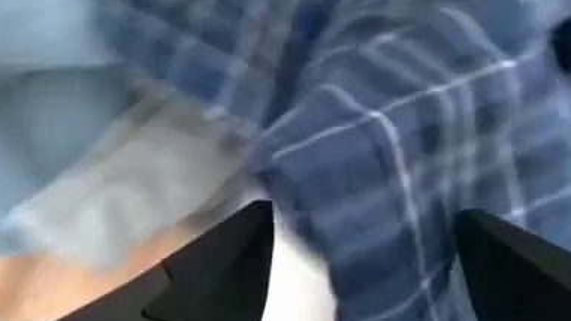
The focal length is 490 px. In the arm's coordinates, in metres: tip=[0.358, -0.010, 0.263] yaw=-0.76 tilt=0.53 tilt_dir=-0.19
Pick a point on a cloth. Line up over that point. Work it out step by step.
Cloth: at (404, 102)
Spot straight below the gripper: (361, 240)
Gap right in the picture ≈ 0.009 m
Gap up in the picture ≈ 0.031 m
Picture right, in the arm's axes = (cos(yaw), sin(yaw)) = (cos(-0.76), sin(-0.76)) = (0.725, -0.689)
Picture up, in the arm's axes = (-sin(yaw), cos(yaw)) = (0.689, 0.725)
Move = gap right × picture right + gap up × picture up = 0.009 × (0.725, -0.689) + 0.031 × (0.689, 0.725) = (0.028, 0.016) m
Target = tip + move = (0.358, -0.010) + (0.028, 0.016) = (0.386, 0.006) m
Length of the move = √(0.028² + 0.016²) = 0.032 m
Lined up to begin with (within 0.02 m)? 0.032 ≥ 0.02, so no
